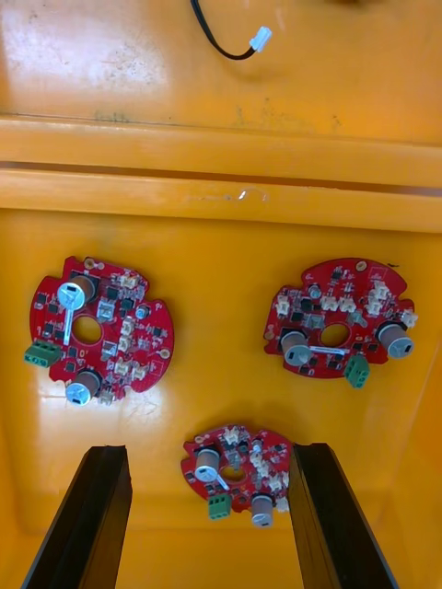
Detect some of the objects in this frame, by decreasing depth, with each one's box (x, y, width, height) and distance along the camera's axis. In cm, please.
red circuit board: [181, 425, 111, 88], 25.4 cm
red circuit board: [264, 258, 150, 120], 21.8 cm
red circuit board: [29, 257, 145, 142], 21.2 cm
black cable with white connector: [191, 0, 82, 61], 17.3 cm

